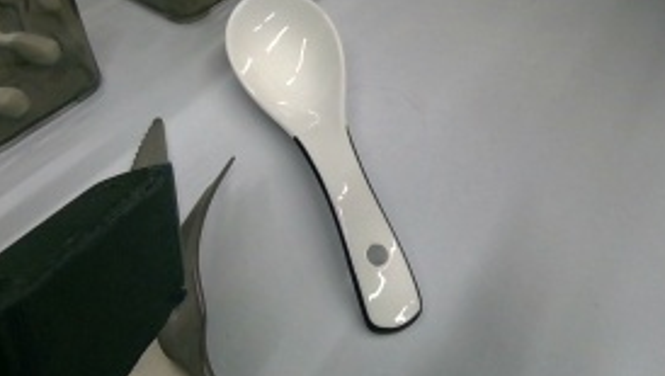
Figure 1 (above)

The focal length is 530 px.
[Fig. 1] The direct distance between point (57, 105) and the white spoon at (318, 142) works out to 4 inches.
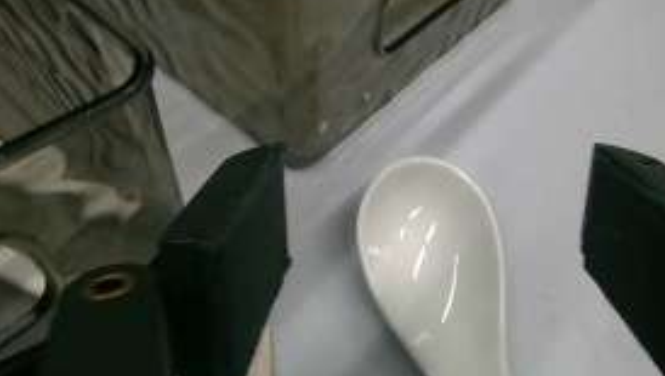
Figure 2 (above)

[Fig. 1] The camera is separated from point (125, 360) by 3 inches.
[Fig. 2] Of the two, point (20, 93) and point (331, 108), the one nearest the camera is point (331, 108).
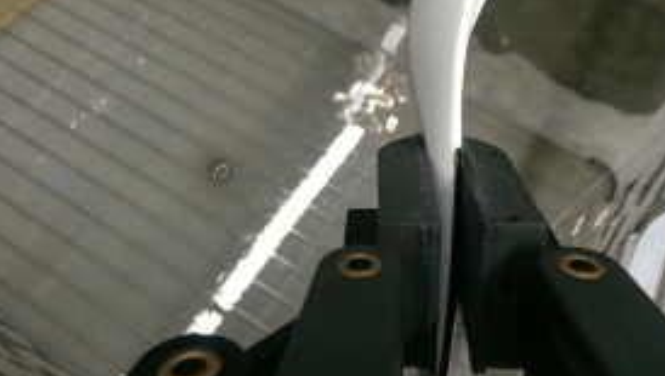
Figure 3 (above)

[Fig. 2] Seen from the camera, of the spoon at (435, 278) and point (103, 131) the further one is the spoon at (435, 278).
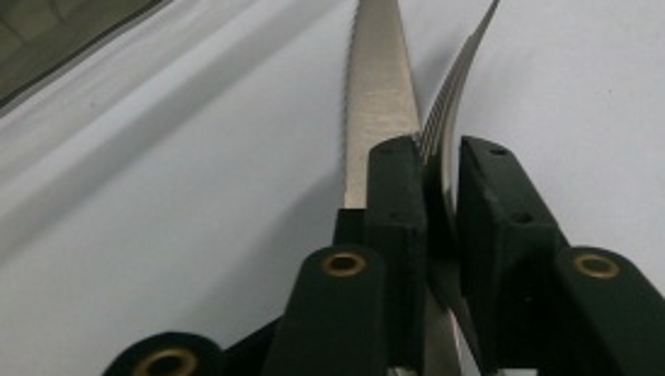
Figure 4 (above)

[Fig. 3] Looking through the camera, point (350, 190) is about 8 inches away.
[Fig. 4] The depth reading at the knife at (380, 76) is 5 inches.
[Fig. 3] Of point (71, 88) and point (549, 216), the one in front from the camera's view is point (549, 216).
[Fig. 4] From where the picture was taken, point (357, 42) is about 5 inches away.
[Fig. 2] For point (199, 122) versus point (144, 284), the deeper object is point (199, 122).
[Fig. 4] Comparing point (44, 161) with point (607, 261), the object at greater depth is point (44, 161).
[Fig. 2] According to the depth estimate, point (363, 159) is 7 inches from the camera.
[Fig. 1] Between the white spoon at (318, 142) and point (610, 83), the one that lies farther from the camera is point (610, 83).
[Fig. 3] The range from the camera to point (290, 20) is 9 inches.
